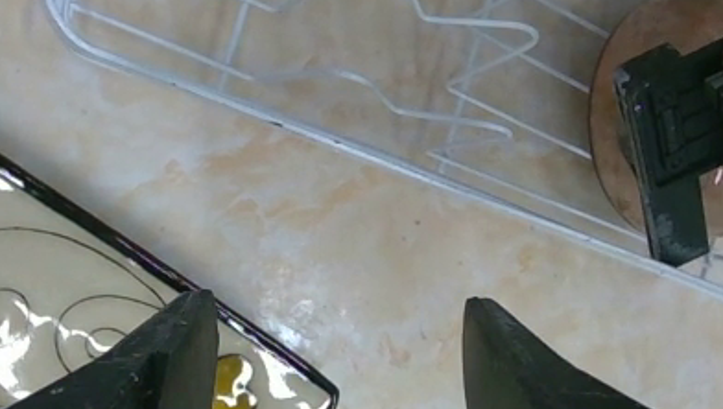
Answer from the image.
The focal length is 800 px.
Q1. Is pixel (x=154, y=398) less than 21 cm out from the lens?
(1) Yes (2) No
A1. 1

